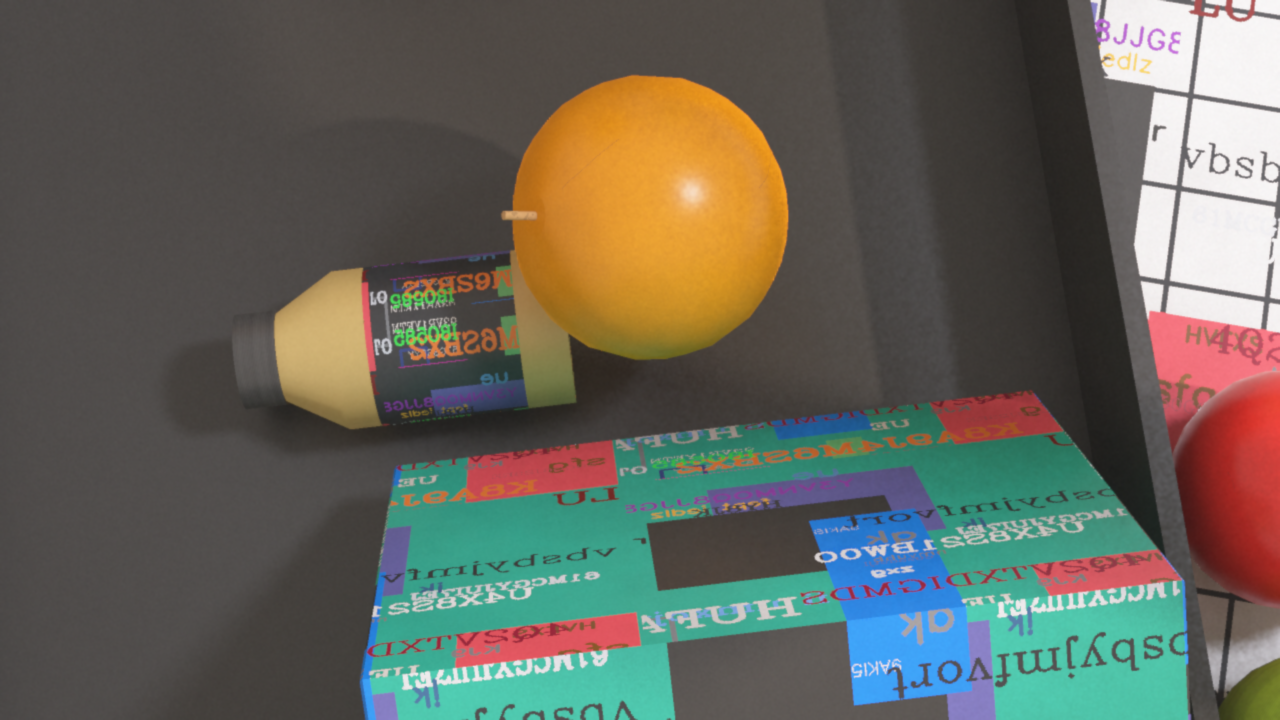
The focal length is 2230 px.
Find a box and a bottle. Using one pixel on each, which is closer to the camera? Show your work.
Box: pixel (778, 578), depth ≈ 56.4 cm
Bottle: pixel (407, 345), depth ≈ 67.7 cm
Comparison: 56.4 < 67.7
Closer: box
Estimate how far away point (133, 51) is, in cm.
75.2
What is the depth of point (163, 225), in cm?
73.8
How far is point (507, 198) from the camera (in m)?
0.739
